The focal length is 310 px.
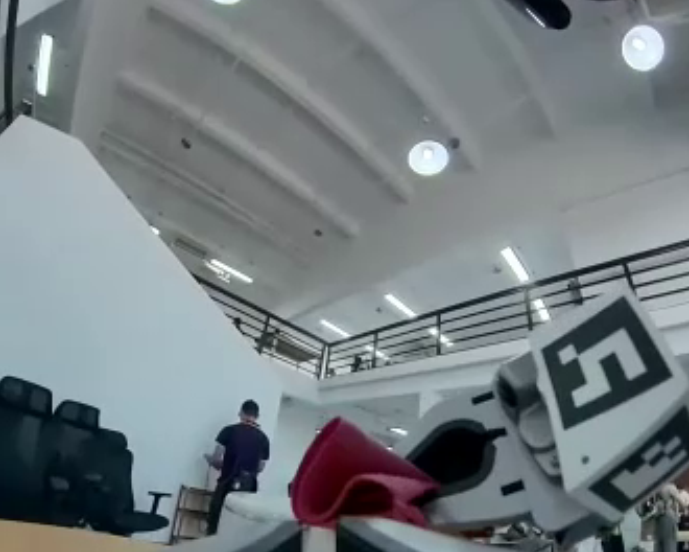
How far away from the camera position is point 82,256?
2.549m

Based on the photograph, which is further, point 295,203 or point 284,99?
point 295,203

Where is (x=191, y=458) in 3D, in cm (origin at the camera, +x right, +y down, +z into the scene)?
(-156.6, 178.0, 259.7)

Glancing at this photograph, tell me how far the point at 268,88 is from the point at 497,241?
15.495 ft

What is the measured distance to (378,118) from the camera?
551.0 centimetres

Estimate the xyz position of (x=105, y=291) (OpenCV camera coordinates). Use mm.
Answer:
(-2282, 37, 2612)

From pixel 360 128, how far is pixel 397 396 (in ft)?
15.506

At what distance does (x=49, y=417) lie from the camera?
123.4cm

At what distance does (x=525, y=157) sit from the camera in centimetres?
517.8

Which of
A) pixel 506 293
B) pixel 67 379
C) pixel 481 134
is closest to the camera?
pixel 67 379

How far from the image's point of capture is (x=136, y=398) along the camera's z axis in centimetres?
246.2

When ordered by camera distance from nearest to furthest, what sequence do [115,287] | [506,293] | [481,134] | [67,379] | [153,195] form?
[67,379] < [115,287] < [506,293] < [481,134] < [153,195]

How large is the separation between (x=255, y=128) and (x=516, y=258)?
220.88 inches

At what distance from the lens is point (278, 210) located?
7.326 m

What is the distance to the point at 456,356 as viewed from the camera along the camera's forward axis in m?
4.193

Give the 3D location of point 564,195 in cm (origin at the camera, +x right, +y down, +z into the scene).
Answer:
(335.6, -138.5, 451.4)

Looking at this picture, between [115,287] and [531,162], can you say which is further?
[531,162]

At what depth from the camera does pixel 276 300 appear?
31.796ft

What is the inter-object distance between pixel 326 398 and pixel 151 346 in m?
4.032

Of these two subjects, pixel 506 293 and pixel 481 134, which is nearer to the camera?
pixel 506 293

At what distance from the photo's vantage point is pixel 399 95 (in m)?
5.122

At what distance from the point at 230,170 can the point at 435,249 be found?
4.449 meters

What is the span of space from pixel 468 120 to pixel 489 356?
3.905m
